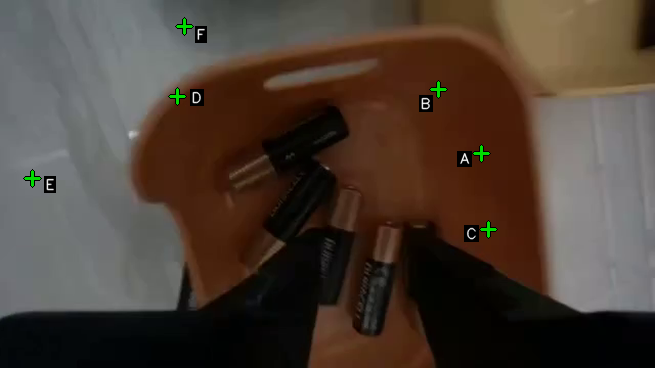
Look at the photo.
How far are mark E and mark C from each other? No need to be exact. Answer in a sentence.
As the crow flies, mark E to mark C is 164 mm.

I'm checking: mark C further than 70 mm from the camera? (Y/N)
Y

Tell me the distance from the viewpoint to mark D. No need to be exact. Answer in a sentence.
Seen from the camera, mark D lies at a depth of 68 mm.

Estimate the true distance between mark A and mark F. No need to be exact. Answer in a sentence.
The distance from mark A to mark F is 116 mm.

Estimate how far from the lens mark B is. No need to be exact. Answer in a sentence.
In camera coordinates, mark B has a depth of 112 mm.

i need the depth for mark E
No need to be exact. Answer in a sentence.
In this image, the depth of mark E is roughly 120 mm.

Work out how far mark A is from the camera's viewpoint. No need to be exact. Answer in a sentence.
Mark A has a depth from the camera of 112 mm.

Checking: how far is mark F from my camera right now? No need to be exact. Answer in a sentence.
From the viewpoint of this photo, mark F is 123 mm away.

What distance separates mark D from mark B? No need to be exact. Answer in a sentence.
The vector from mark D to mark B has a length of 82 mm.

